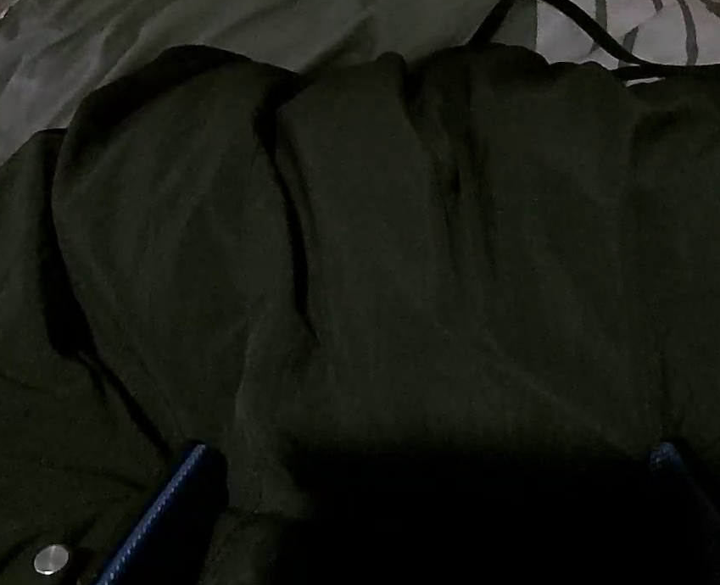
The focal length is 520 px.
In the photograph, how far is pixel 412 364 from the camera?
0.110 metres

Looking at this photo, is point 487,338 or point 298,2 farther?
point 298,2

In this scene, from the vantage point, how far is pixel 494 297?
110mm

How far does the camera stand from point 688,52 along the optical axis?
0.304 meters

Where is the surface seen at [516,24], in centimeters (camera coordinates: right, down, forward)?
(9.8, -17.9, 30.2)

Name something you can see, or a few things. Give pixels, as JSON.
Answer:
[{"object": "dark green garment", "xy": [527, 253]}, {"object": "black cable", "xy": [563, 6]}]

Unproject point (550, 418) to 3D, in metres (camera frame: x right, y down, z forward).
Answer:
(0.040, 0.027, 0.104)

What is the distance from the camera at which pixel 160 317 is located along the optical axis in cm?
13.0

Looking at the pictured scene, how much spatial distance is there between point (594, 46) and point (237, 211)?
295 mm

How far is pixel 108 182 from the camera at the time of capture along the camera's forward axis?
0.138m

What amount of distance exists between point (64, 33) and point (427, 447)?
39.4cm

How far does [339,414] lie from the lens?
0.111 meters

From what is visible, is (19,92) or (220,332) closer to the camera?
(220,332)

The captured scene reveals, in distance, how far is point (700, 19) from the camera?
1.014 ft

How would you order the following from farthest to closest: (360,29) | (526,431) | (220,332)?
(360,29) > (220,332) > (526,431)

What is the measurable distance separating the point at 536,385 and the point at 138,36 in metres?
0.330

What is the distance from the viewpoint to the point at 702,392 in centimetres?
10.5

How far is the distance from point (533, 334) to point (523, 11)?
28.5 centimetres
